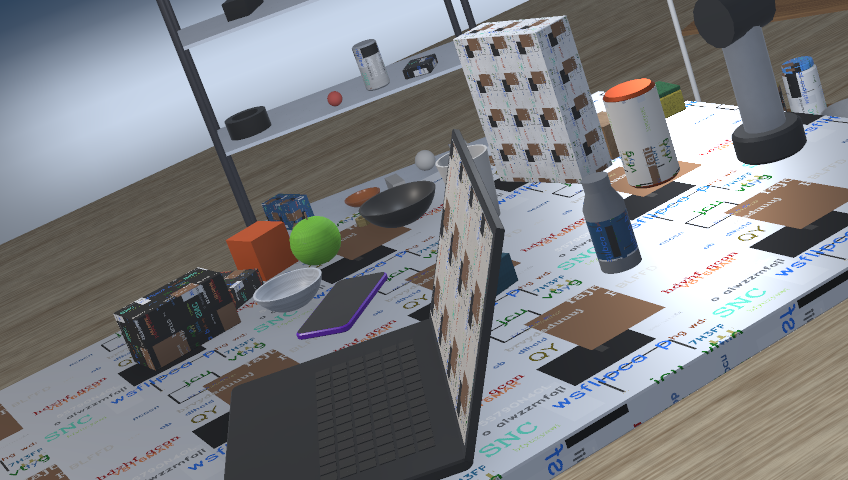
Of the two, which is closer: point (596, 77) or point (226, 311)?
point (226, 311)

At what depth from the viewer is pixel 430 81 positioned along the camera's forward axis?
6399 millimetres

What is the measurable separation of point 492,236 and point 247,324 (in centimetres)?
66.7

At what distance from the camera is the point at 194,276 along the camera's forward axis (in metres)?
1.899

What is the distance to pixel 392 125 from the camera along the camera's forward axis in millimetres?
5934

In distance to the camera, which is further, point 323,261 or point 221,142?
point 221,142

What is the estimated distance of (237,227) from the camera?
17.524 feet

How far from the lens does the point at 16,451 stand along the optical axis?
175.0cm

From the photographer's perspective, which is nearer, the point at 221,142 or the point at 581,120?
the point at 581,120

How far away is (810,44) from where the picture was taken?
5.087 meters

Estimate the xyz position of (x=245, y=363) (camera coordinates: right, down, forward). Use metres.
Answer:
(-0.208, 0.144, 1.766)

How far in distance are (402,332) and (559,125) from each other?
1.369 ft

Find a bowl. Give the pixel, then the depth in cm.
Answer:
[289, 290], 192.2 cm

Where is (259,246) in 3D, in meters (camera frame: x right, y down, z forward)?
(-0.218, 0.009, 2.006)

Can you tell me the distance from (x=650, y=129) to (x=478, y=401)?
2.022 feet

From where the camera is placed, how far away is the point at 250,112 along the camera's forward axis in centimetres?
398.8

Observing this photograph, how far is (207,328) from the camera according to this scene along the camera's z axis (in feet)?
6.148

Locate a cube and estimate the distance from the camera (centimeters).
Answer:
(262,248), 201.0 centimeters

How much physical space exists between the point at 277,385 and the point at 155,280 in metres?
3.521
